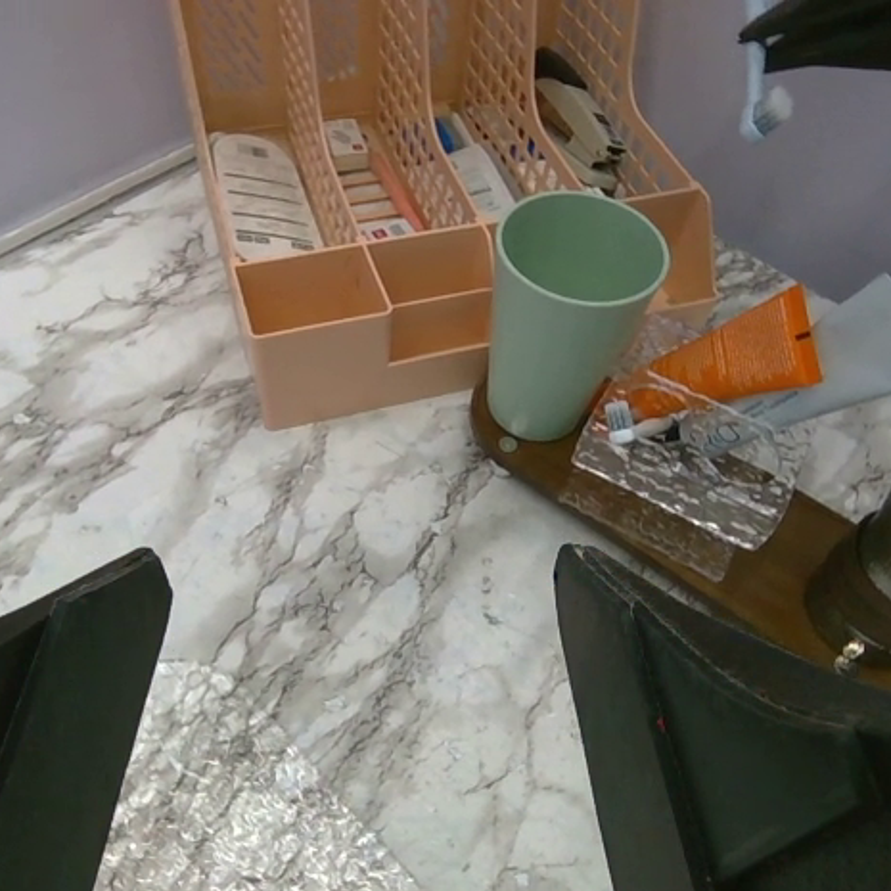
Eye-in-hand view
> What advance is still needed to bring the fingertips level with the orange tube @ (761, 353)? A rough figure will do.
Approx. 18 cm.
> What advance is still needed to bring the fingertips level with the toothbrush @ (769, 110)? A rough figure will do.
Approx. 20 cm.
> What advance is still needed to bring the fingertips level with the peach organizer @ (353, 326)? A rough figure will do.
Approx. 26 cm.
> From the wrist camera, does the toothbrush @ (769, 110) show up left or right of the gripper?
Right!
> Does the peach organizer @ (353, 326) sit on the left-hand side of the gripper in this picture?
Yes.
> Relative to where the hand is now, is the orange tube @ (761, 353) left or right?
Right, I think.
